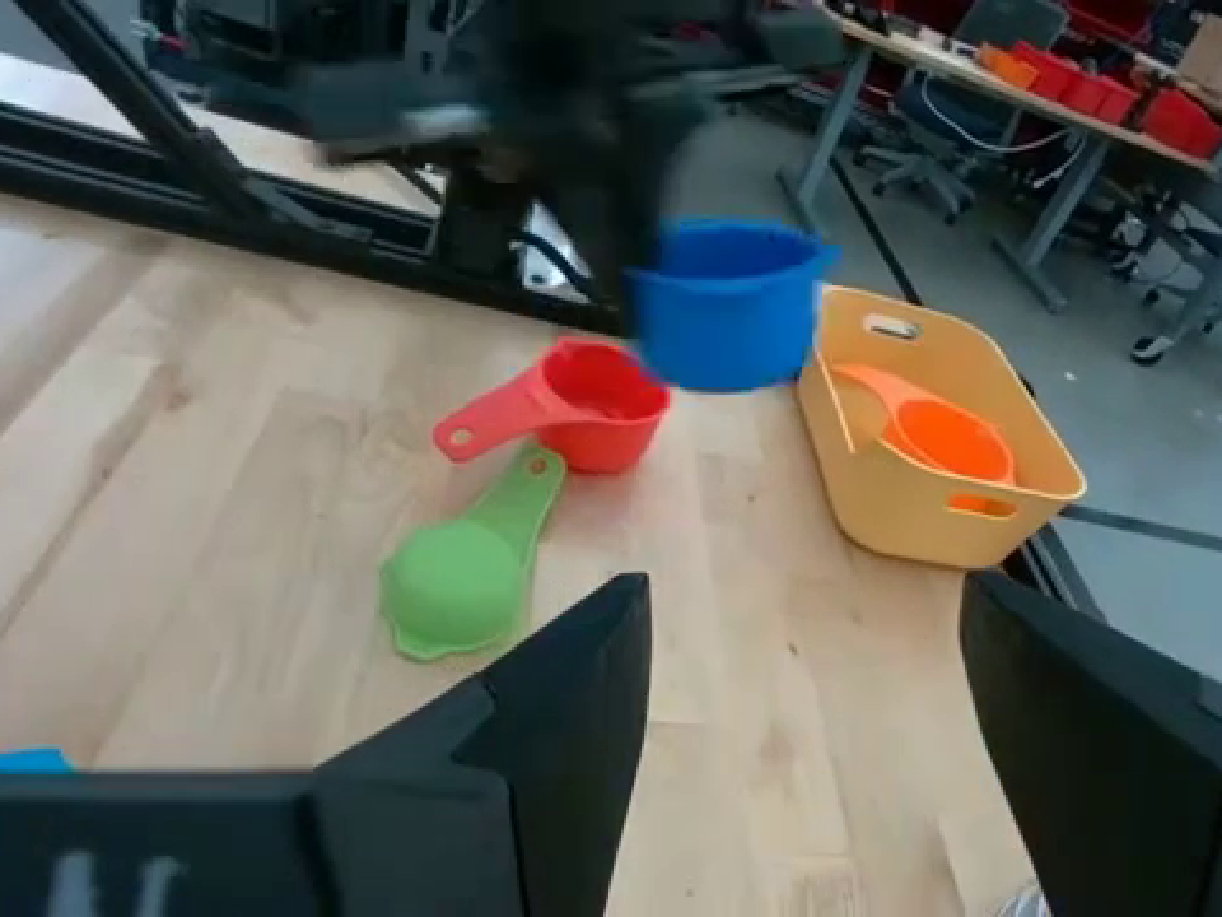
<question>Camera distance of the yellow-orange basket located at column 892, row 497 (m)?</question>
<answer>The depth is 0.464 m.</answer>
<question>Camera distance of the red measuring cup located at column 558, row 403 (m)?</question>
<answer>The depth is 0.425 m.</answer>
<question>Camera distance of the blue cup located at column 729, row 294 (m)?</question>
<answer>The depth is 0.274 m.</answer>
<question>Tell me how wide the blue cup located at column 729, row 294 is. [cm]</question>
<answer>I'd put it at 6.5 cm.</answer>
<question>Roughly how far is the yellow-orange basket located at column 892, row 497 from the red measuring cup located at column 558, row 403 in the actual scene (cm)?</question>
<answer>Estimated: 19.1 cm.</answer>
